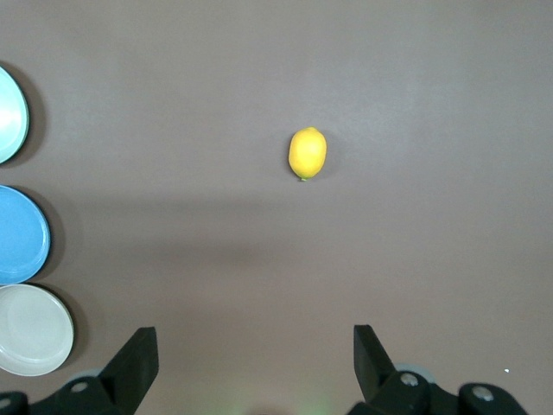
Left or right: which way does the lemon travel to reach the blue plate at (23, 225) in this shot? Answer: Left
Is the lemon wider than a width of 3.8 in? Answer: No
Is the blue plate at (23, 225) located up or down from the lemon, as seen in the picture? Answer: Down
